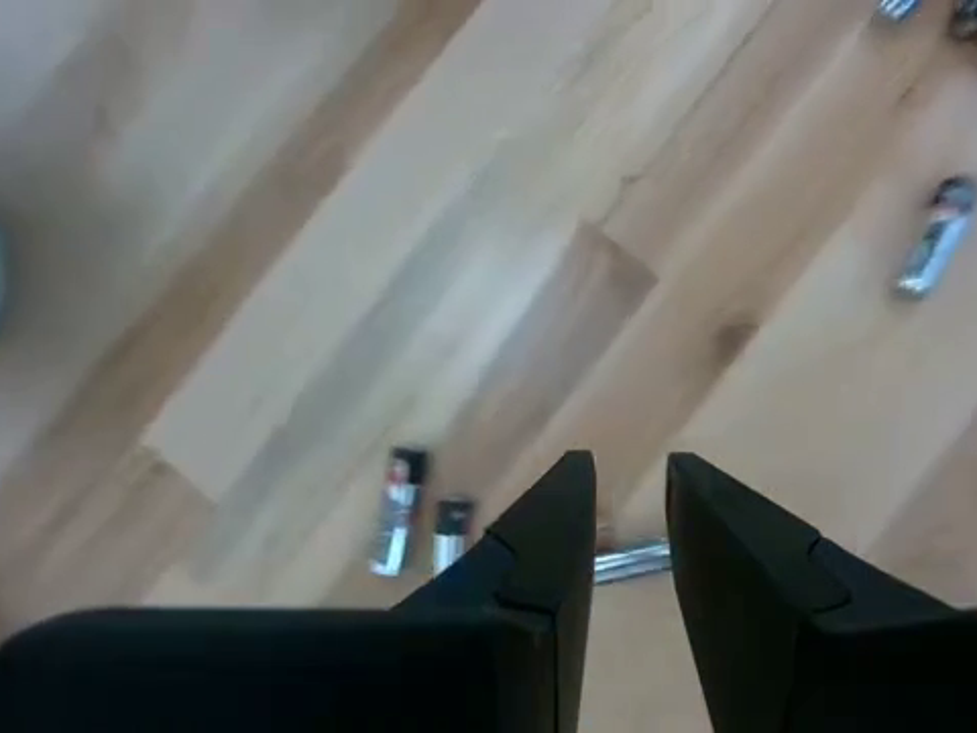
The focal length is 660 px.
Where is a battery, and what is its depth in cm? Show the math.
Position in the image: (408, 467)
Edges: (386, 574), (411, 448)
Apparent size = √((411 - 386)² + (574 - 448)²) = 128 px
Real size ≈ 5.2 cm
Distance = focal length × real size / apparent size = 660 × 5.2 / 128 = 26.8 cm
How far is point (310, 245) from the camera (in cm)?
27.4
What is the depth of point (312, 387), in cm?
27.3
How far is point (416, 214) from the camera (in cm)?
27.4
